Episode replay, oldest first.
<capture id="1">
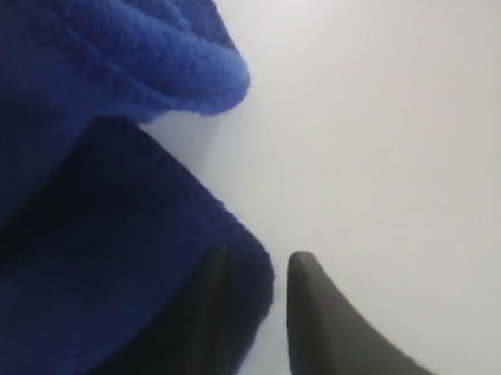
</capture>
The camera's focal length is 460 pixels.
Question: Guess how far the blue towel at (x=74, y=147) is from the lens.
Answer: 121 millimeters.

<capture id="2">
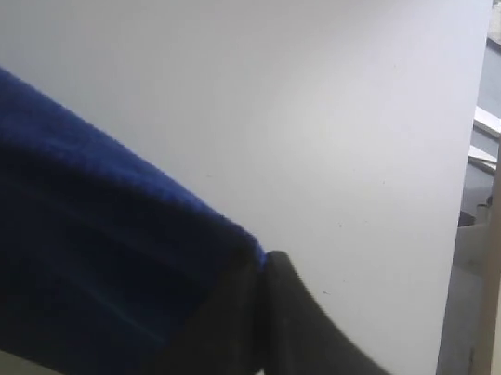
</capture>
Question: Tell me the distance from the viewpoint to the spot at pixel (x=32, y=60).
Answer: 360 millimeters.

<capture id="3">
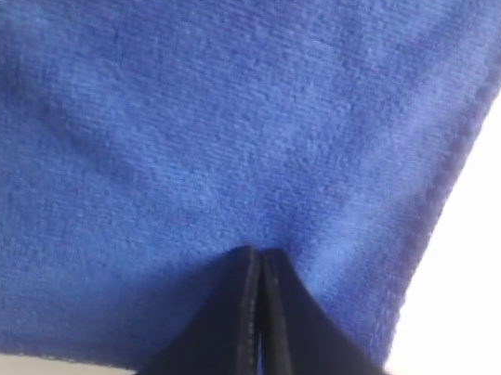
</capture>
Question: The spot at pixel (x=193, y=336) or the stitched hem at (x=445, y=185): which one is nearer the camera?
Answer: The spot at pixel (x=193, y=336).

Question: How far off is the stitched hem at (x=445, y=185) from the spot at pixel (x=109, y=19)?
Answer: 91 millimeters.

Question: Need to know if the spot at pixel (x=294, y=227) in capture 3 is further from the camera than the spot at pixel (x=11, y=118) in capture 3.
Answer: Yep.

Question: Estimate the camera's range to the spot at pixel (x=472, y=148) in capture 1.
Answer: 160 millimeters.

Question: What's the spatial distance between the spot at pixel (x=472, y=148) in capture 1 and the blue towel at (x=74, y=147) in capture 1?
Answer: 130 millimeters.

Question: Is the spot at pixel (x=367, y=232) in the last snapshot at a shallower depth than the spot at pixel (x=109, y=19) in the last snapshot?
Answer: Nope.

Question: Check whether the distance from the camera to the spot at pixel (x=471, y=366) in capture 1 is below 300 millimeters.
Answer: Yep.

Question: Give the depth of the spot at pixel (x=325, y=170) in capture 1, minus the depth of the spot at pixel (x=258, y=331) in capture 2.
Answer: 43 millimeters.

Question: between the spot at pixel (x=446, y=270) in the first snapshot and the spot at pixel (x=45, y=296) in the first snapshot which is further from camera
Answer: The spot at pixel (x=446, y=270) in the first snapshot.

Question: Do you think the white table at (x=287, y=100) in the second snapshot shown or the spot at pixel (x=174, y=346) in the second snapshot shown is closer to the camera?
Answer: The spot at pixel (x=174, y=346) in the second snapshot shown.

